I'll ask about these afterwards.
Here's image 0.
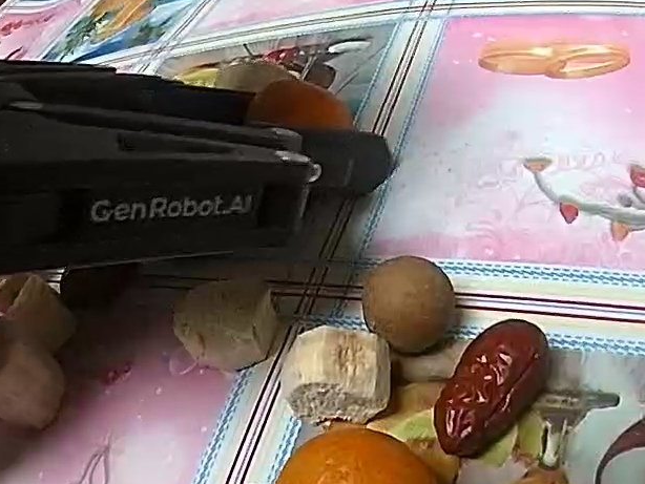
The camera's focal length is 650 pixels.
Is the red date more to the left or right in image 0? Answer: right
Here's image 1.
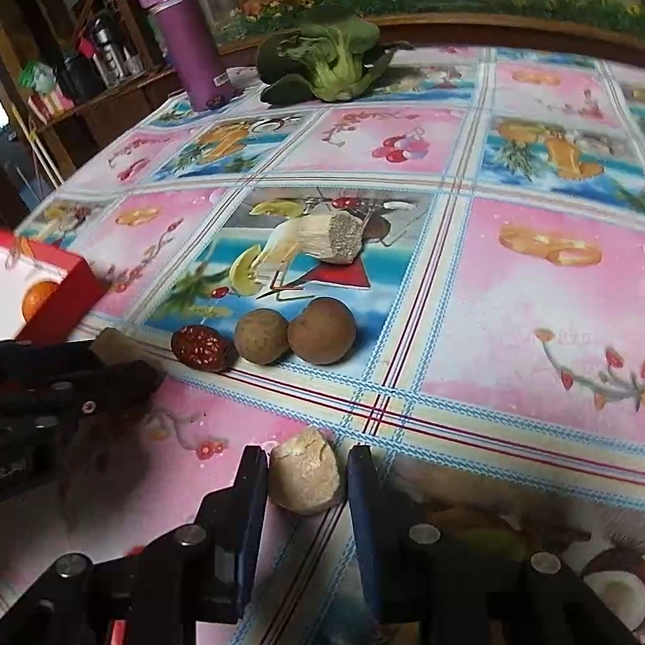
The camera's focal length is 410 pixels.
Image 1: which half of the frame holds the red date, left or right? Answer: left
